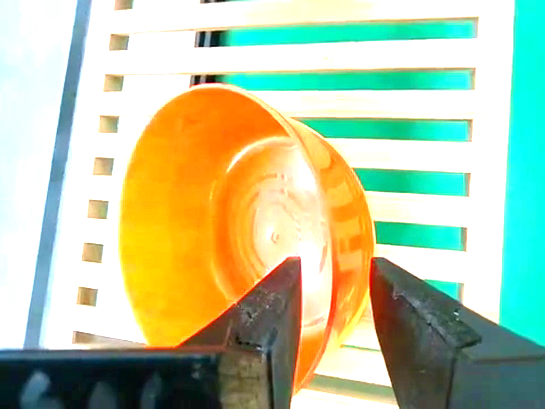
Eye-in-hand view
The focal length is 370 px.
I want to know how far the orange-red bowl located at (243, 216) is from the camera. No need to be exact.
7 inches, roughly.
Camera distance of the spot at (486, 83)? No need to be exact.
Approximately 7 inches.
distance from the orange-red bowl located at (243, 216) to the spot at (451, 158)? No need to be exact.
I get 4 inches.
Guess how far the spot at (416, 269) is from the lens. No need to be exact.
The camera is 7 inches from the spot at (416, 269).
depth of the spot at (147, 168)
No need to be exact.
Roughly 7 inches.
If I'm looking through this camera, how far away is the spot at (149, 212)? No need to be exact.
Approximately 7 inches.
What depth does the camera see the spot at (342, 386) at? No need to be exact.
Approximately 7 inches.
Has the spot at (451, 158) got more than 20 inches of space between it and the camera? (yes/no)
no
